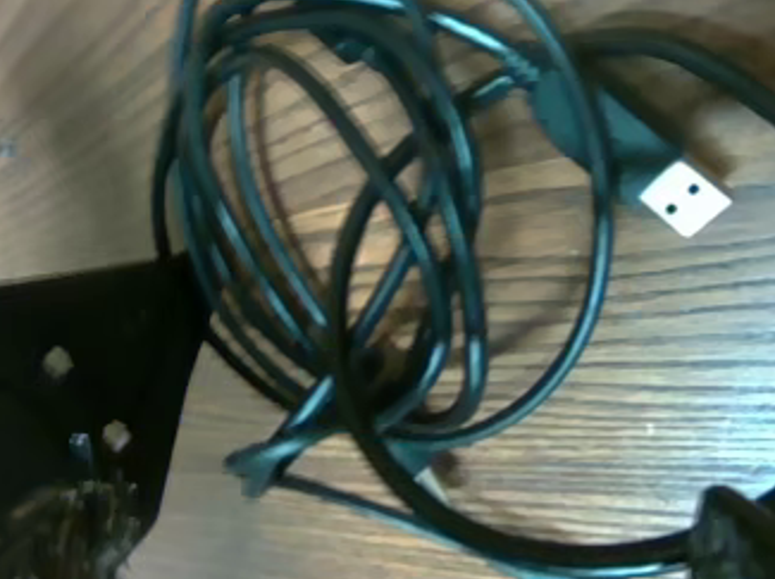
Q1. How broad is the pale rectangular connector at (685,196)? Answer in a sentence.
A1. The span of the pale rectangular connector at (685,196) from edge to edge is 1.4 centimeters.

